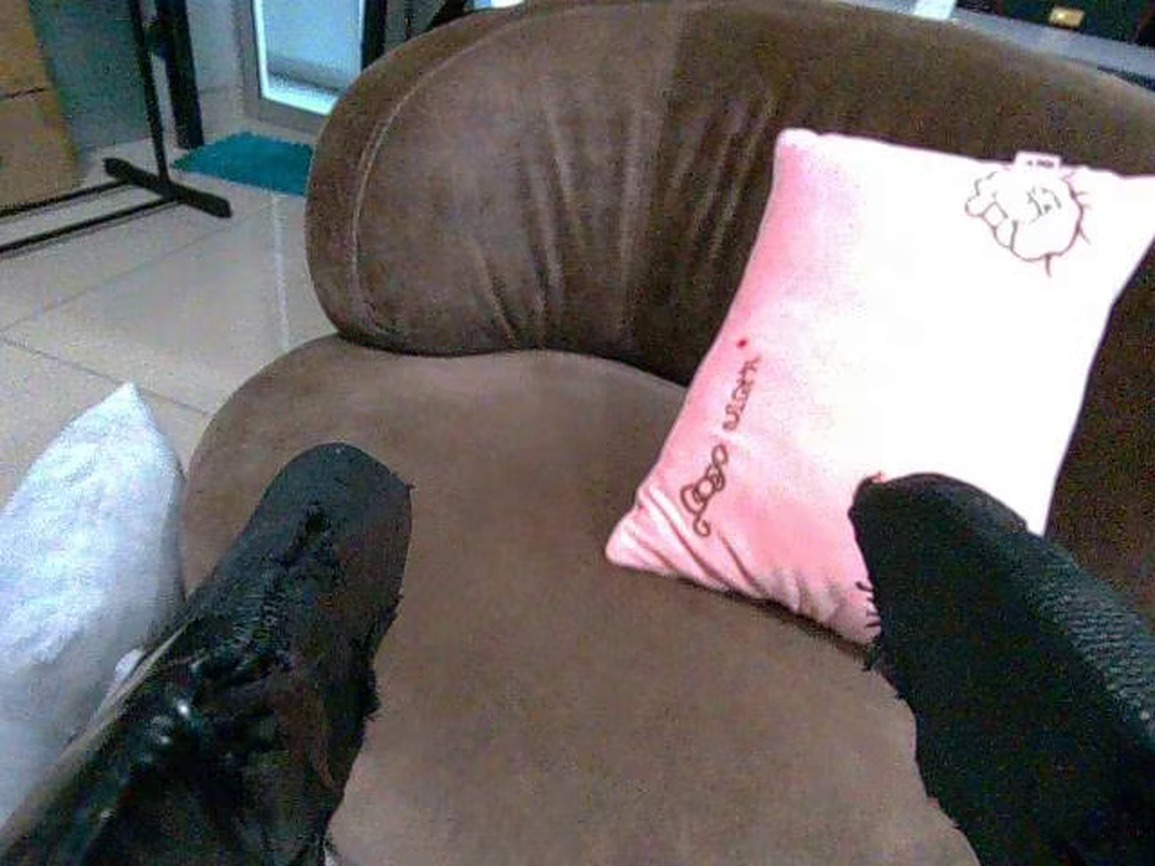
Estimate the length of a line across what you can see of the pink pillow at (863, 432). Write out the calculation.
Physical size ≈ 35.5 cm
Endpoints: (796, 610), (968, 158)
Apparent size = sqrt((968 - 796)^2 + (610 - 158)^2) = 484 px
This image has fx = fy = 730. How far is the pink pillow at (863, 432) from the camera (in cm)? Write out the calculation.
Distance = focal length * physical size / apparent size = 730 * 35.5 / 484 = 53.5 cm
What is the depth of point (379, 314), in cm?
69.7
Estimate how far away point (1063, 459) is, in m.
0.52
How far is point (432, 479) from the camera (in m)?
0.55
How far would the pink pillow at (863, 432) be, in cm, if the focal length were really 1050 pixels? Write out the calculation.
Distance = focal length * physical size / apparent size = 1050 * 35.5 / 484 = 77.0 cm
